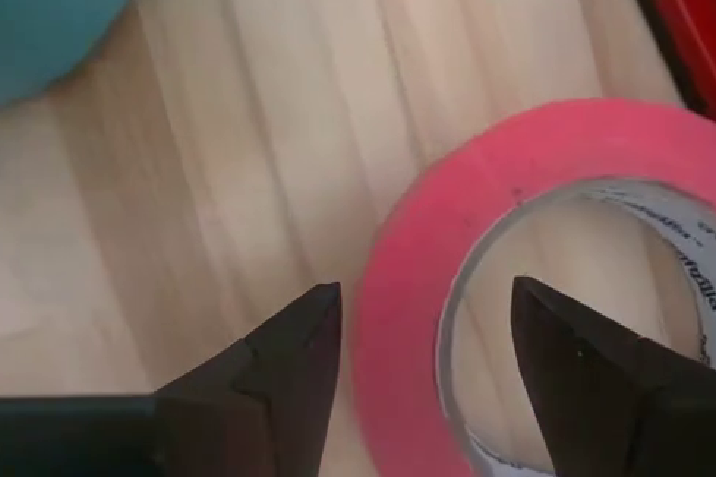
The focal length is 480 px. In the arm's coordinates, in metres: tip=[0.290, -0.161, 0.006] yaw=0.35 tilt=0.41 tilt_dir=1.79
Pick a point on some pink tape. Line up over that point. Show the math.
Pink tape: at (595, 272)
Spot straight below the gripper: (430, 296)
Offset right in the image ≈ 0.049 m
Offset up in the image ≈ 0.005 m
Image right, in the arm's axes = (cos(yaw), sin(yaw)) = (cos(0.35), sin(0.35)) = (0.939, 0.343)
Image up, in the arm's axes = (-sin(yaw), cos(yaw)) = (-0.343, 0.939)
Move = offset right × image right + offset up × image up = 0.049 × (0.939, 0.343) + 0.005 × (-0.343, 0.939) = (0.044, 0.022) m
New position = tip + move = (0.290, -0.161) + (0.044, 0.022) = (0.334, -0.139) m
Distance to move = √(0.044² + 0.022²) = 0.049 m
Lined up before moving (within 0.02 m)? 0.049 ≥ 0.02, so no
